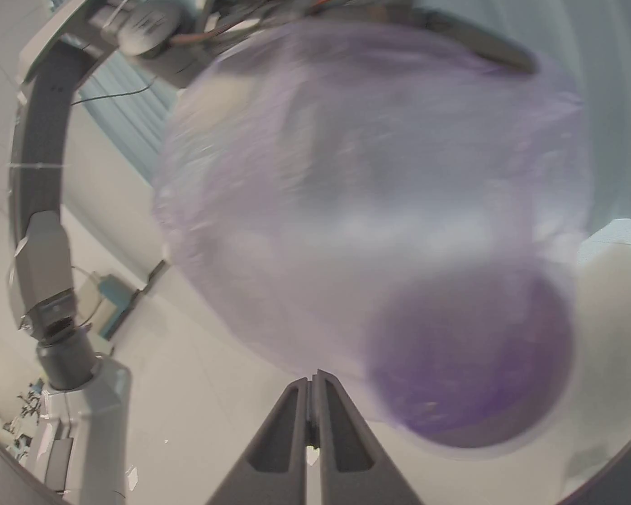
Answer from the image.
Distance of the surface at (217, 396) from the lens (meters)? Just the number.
0.673
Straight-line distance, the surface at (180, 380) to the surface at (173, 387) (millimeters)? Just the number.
48
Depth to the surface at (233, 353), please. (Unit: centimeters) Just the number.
80.2
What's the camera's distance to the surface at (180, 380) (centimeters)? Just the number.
85.8
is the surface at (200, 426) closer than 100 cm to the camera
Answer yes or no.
yes
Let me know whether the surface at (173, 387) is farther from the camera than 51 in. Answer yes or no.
no
